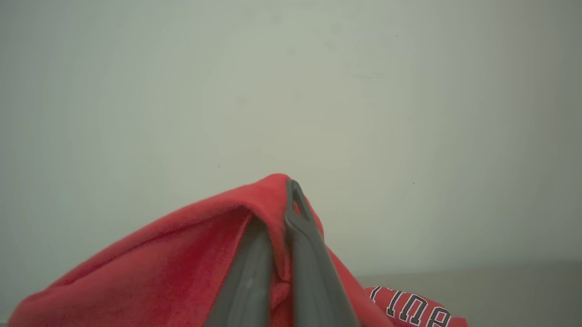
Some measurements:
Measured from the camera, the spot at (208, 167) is 24 inches away.
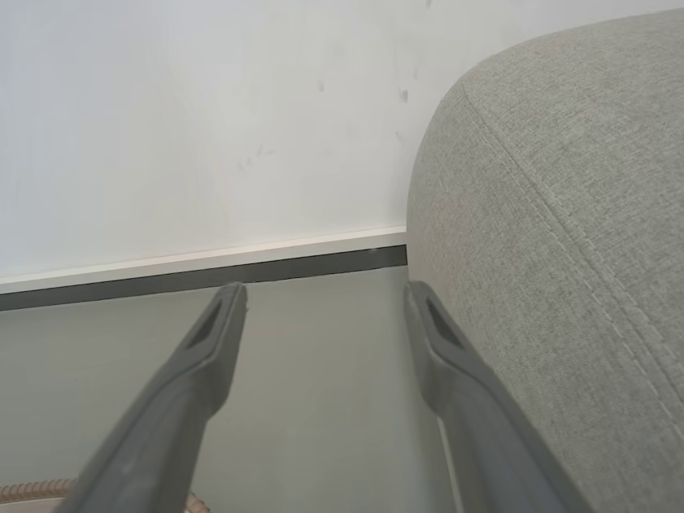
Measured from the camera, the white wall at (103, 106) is 17 inches away.
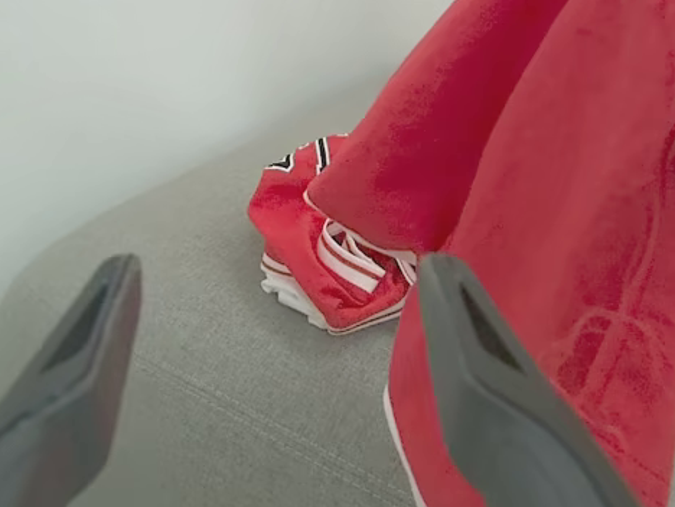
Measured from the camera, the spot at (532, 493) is 3 inches away.
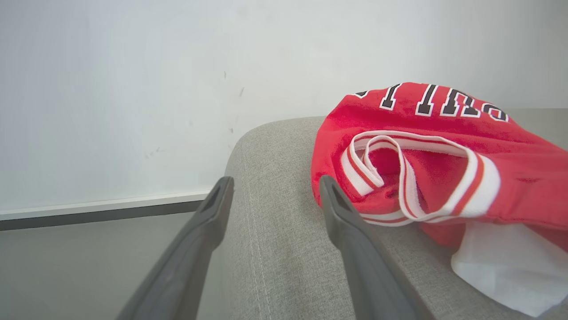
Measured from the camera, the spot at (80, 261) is 19 inches away.
